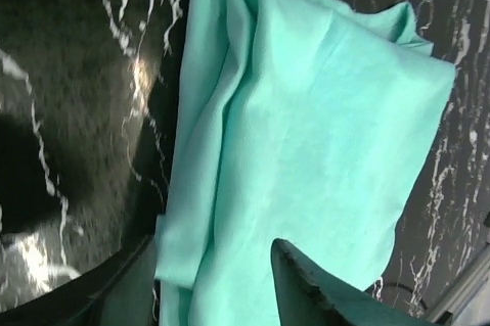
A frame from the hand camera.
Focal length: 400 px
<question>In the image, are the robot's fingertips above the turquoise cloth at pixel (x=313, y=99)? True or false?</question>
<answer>False.</answer>
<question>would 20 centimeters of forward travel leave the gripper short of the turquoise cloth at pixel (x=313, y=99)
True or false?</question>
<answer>False.</answer>
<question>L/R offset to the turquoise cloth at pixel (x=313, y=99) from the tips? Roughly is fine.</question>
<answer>0.05 meters right.</answer>
